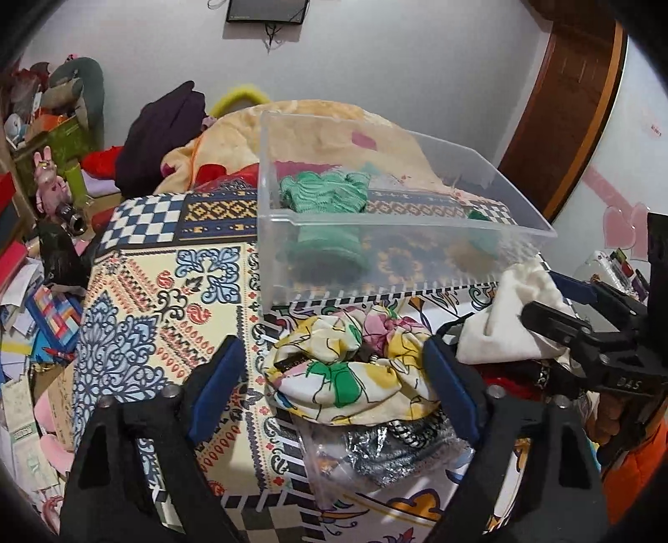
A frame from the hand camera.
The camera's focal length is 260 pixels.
[request] Guess how far the patterned bedspread at 167,293 is from the lens. Report lengths in m. Format: JSON
[reply] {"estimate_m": 0.149}
[request] Guess how far the white pouch at 509,318 is from the lens. Report lengths in m. Format: JSON
[reply] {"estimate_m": 0.131}
[request] Guess how far the yellow-orange blanket at 317,125 is from the lens. Report lengths in m. Format: JSON
[reply] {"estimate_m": 0.215}
[request] Guess how far pixel 466,165 is from the lens. Report lengths in m. Format: JSON
[reply] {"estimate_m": 0.280}
[request] Guess how far pixel 512,392 is from the lens. Report lengths in m. Format: JSON
[reply] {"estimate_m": 0.122}
[request] Guess how far pixel 528,119 is from the lens. Report lengths in m. Format: JSON
[reply] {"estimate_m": 1.423}
